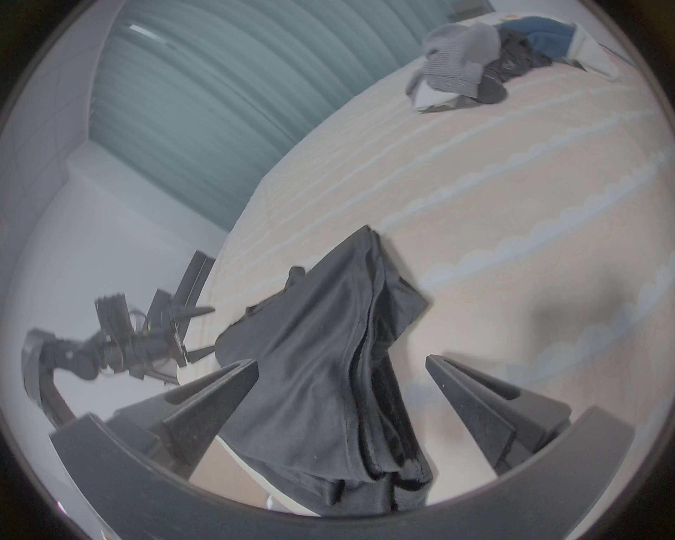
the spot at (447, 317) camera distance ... 4 inches.
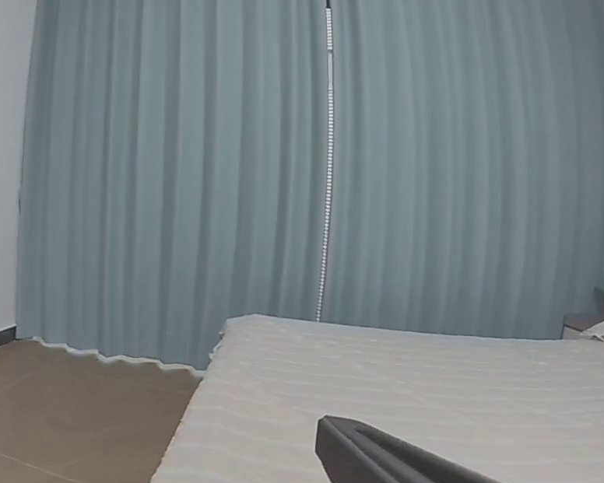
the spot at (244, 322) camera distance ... 60 inches.
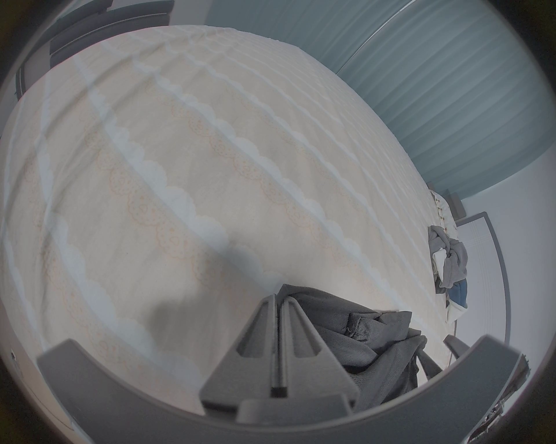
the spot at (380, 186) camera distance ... 10 inches.
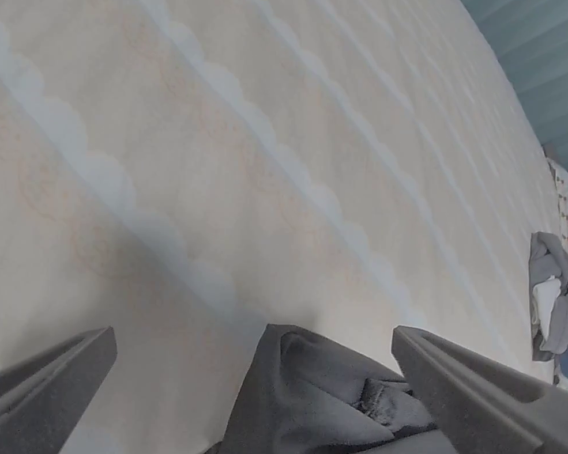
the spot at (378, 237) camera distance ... 7 inches.
